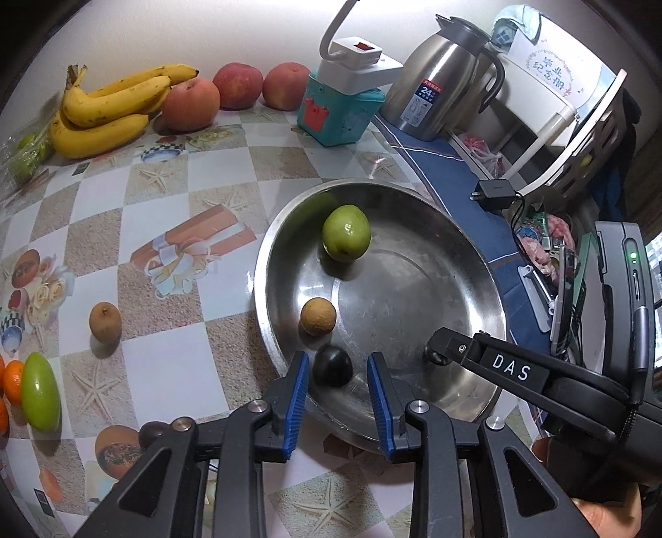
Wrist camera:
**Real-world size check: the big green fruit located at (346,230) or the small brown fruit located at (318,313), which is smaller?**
small brown fruit

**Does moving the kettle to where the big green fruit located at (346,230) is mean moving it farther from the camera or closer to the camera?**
closer

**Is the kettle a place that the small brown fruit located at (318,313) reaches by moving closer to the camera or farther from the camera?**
farther

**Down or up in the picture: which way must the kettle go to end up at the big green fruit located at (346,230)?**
down

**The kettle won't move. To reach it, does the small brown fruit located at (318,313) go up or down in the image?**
up

